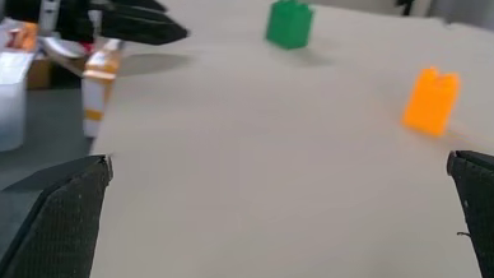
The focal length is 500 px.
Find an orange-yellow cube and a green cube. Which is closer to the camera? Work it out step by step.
Orange-yellow cube: pixel (436, 92), depth ~ 37.2 cm
Green cube: pixel (290, 15), depth ~ 49.7 cm
Comparison: 37.2 < 49.7
Answer: orange-yellow cube
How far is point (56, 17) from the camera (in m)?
0.398
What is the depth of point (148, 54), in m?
0.432
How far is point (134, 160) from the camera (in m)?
0.291
